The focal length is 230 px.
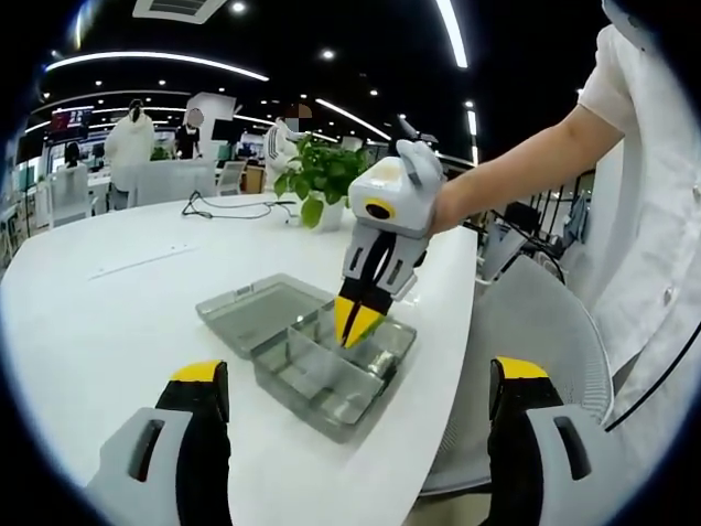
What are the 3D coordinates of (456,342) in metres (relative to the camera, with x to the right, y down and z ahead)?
(0.170, 0.128, 0.330)

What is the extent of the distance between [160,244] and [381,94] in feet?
15.593

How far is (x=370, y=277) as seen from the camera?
0.236 metres

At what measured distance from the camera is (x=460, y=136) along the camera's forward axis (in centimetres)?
431.3

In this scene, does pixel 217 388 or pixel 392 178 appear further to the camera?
pixel 392 178

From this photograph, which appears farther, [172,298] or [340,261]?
[340,261]

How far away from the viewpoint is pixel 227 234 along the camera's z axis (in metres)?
0.565

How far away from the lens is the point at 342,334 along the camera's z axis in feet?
0.715

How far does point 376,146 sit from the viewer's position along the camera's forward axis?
503.7cm

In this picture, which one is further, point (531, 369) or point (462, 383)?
point (462, 383)

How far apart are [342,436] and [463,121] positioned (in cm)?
529.5

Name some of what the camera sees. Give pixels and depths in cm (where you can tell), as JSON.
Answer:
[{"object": "black cable", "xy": [237, 207]}, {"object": "white table", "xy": [110, 307]}, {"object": "clear plastic box", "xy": [312, 384]}, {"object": "green plant", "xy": [320, 175], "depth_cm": 66.0}]

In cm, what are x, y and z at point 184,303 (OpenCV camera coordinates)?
(-24.9, 6.1, 27.9)

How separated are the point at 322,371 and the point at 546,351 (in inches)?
10.21

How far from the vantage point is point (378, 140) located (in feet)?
17.025

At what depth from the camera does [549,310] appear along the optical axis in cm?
23.0

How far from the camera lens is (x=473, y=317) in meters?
0.414

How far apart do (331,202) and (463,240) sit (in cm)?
79.3
